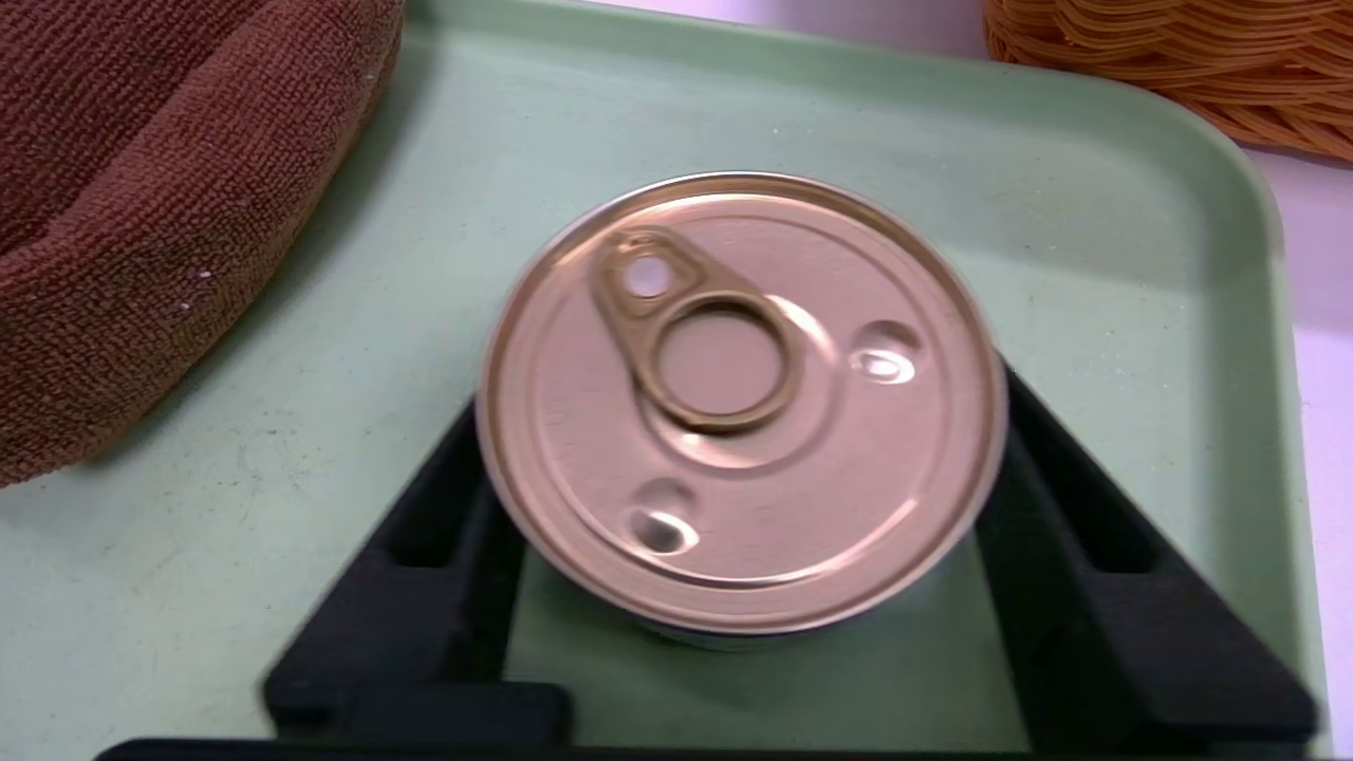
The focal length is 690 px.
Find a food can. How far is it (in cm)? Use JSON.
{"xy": [740, 410], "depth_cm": 8.4}
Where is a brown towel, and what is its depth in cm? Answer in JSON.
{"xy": [185, 104], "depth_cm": 10.7}
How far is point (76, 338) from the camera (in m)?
0.098
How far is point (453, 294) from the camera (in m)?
0.142
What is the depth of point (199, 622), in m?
0.114
